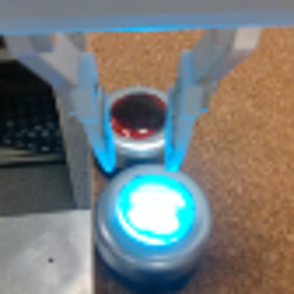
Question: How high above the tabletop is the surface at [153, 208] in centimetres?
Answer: 4.4

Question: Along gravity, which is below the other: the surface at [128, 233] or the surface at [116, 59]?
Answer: surface at [116, 59]

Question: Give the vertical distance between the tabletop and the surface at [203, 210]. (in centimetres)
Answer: 4.0

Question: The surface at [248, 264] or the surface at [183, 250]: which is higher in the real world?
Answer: surface at [183, 250]

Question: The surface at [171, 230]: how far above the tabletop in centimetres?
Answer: 4.2

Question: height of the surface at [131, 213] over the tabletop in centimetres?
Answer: 4.4

